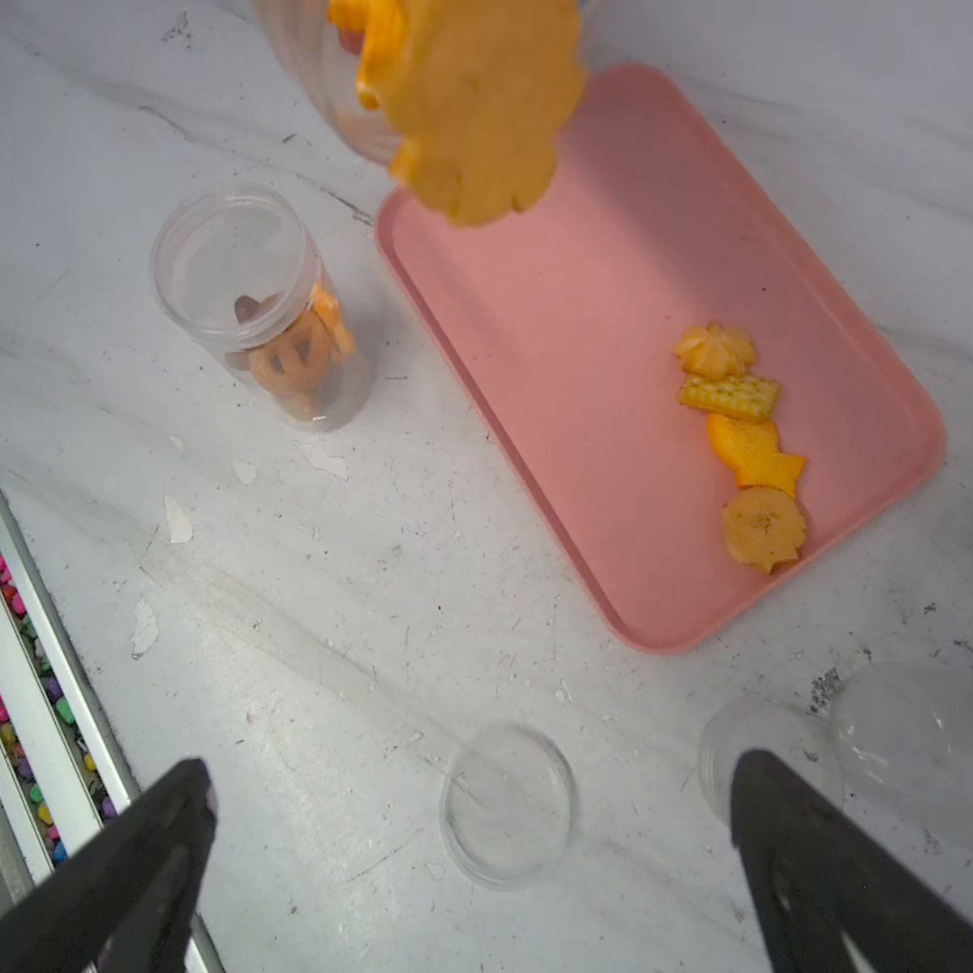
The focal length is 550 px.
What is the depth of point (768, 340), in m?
0.328
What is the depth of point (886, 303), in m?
0.334
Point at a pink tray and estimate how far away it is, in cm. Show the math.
Position in the image: (557, 298)
Opposite edges: (501, 446), (814, 255)
Size in pixels = √((814 − 501)² + (446 − 255)²) = 367 px
Physical size ≈ 21.9 cm
Distance from the camera = focal length × physical size / size in pixels = 550 × 21.9 / 367 = 32.8 cm
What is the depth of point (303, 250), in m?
0.215
